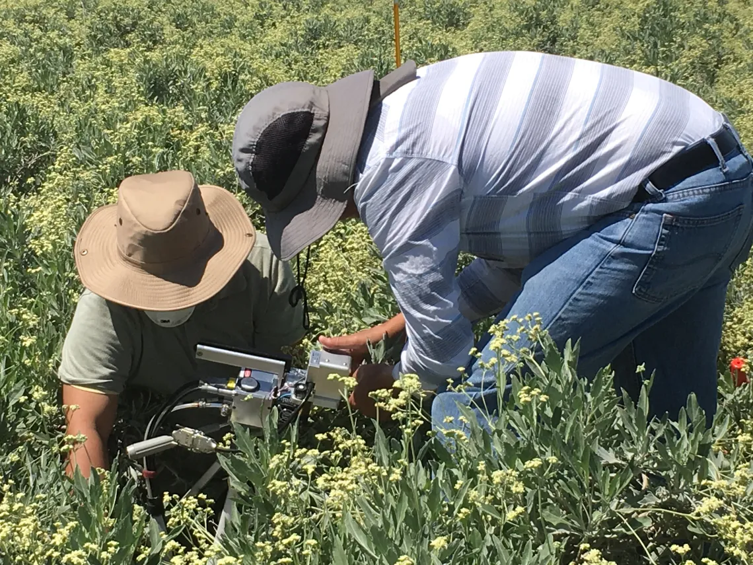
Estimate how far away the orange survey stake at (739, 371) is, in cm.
327.3
